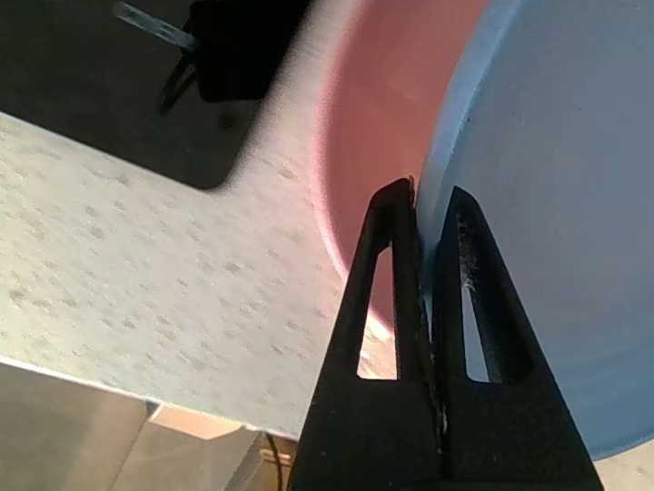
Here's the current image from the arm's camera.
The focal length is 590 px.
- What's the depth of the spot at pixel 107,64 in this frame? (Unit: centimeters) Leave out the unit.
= 17.6
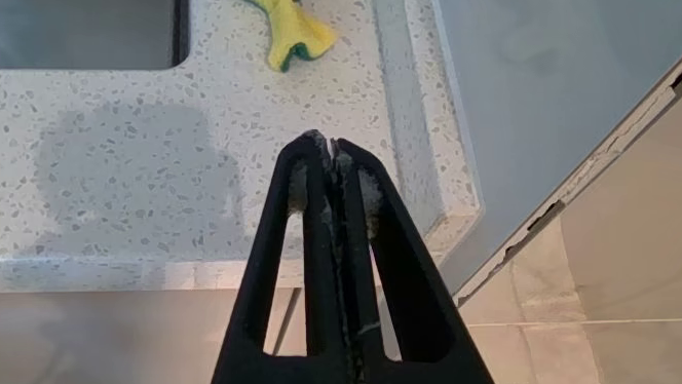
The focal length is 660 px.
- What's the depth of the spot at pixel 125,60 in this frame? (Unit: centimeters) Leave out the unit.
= 57.5
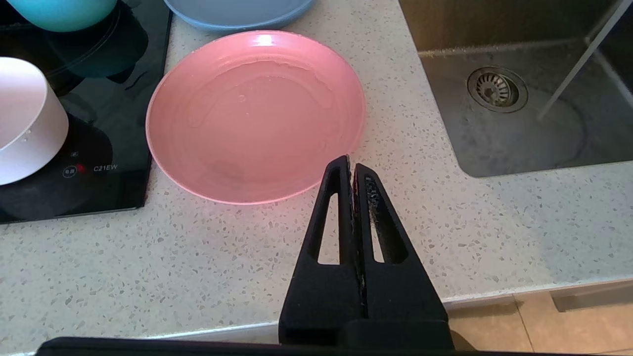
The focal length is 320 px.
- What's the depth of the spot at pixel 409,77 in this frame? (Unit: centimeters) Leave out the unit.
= 35.2
